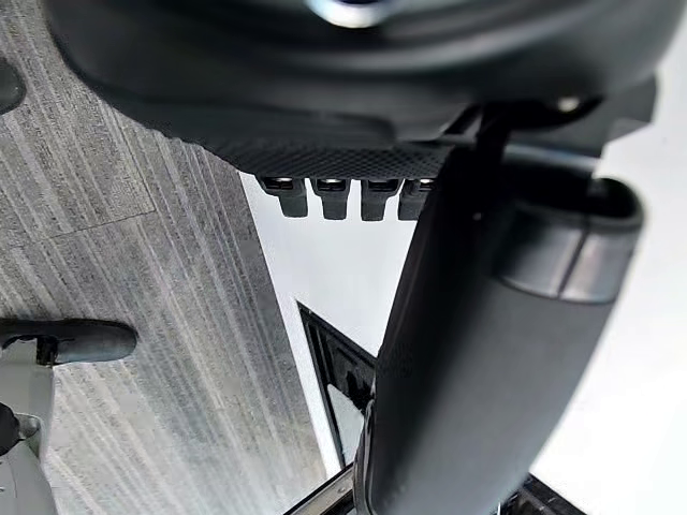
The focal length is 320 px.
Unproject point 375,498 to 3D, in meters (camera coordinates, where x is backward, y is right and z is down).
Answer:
(-0.062, 0.003, 0.044)

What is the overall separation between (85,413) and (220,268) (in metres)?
0.331

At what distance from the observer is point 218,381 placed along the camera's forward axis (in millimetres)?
651

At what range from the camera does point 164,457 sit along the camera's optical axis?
0.644 meters

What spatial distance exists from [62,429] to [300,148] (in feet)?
2.402

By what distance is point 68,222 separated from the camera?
46.0cm

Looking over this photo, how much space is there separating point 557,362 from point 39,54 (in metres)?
0.635

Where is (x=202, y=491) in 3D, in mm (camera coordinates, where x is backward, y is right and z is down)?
(-719, -355, 497)

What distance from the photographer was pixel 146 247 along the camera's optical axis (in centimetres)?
51.9

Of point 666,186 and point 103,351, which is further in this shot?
point 103,351

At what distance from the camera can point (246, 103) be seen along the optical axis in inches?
1.89

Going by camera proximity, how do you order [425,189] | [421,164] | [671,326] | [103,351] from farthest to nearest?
1. [103,351]
2. [671,326]
3. [425,189]
4. [421,164]

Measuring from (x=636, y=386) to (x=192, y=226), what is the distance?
0.590 metres

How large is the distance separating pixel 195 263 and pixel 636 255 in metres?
0.591

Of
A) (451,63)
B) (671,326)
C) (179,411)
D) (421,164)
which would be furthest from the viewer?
(179,411)

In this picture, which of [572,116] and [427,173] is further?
[427,173]

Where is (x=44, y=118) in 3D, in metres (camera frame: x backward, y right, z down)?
(-0.416, -0.421, -0.206)

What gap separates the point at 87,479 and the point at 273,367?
1.243 feet

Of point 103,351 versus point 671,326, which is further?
point 103,351

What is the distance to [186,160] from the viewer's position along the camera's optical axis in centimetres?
51.4

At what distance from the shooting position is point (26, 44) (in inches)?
15.16

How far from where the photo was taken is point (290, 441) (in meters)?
0.813

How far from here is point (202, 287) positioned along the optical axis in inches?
22.89
